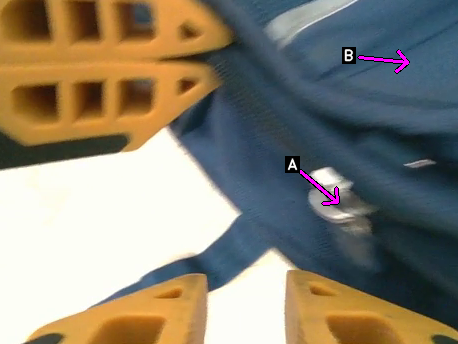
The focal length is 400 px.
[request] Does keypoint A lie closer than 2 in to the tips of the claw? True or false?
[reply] True.
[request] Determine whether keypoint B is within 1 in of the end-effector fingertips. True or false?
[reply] False.
